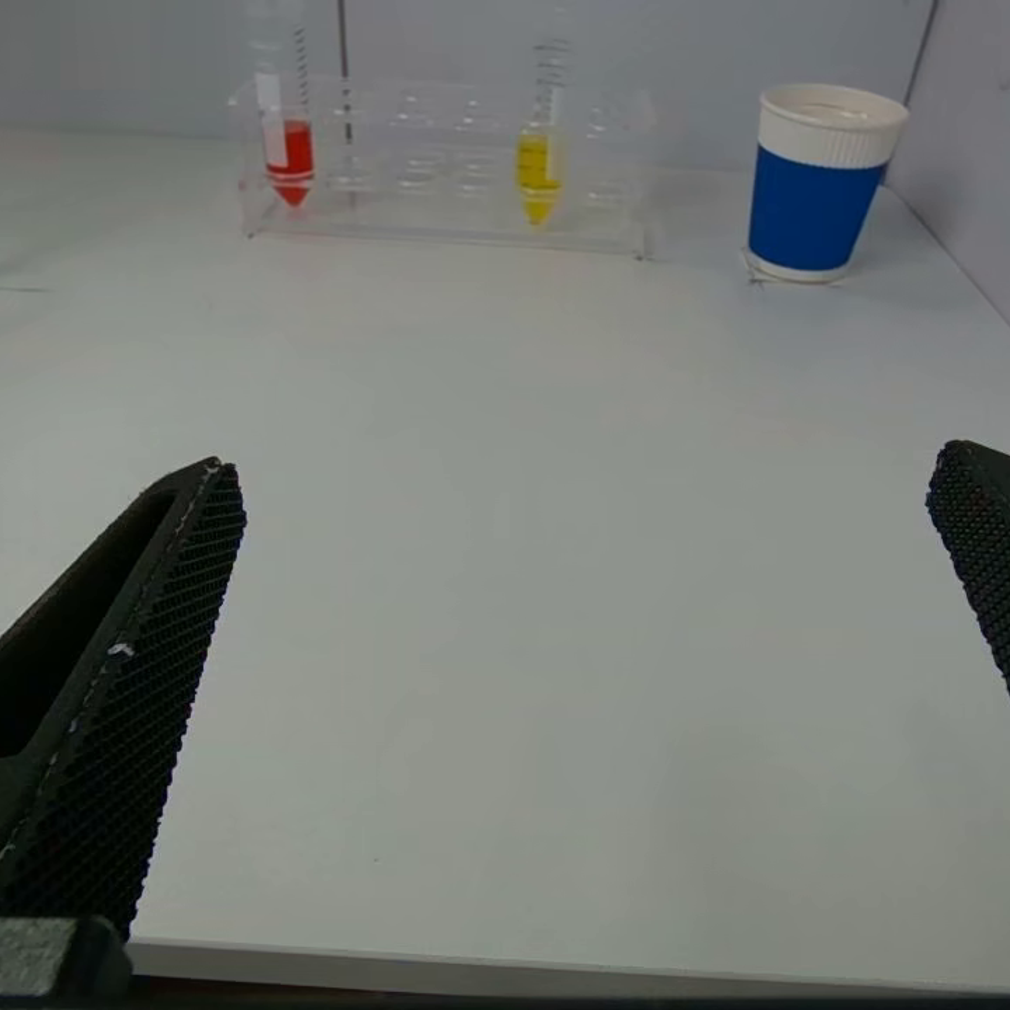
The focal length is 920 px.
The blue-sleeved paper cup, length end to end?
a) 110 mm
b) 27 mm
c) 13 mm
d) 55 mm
a)
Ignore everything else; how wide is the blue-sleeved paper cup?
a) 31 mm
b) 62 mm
b)
